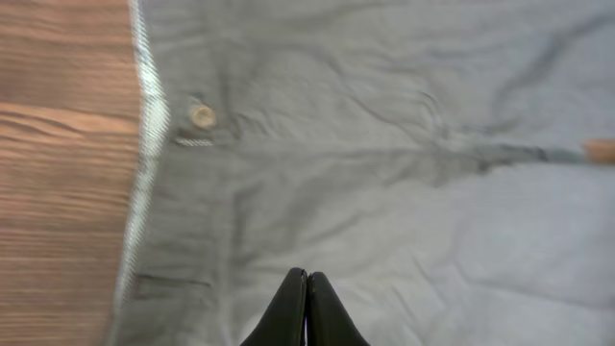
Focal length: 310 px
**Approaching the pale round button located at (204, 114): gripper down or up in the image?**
up

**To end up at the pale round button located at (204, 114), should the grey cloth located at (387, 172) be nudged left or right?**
left

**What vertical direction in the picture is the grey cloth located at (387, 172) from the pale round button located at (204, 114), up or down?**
down

